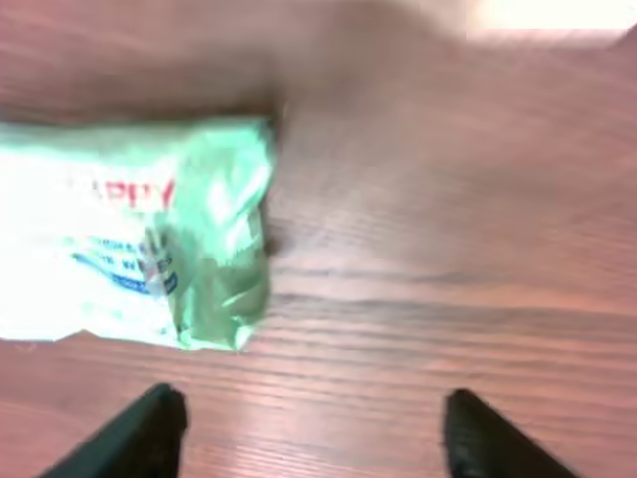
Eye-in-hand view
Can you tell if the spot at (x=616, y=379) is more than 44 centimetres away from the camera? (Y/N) N
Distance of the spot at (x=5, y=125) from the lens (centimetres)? 14.1
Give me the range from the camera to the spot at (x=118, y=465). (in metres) 0.065
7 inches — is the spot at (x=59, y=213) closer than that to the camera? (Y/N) Y
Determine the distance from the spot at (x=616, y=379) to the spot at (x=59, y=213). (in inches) 8.0
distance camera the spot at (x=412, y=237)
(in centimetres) 15.3
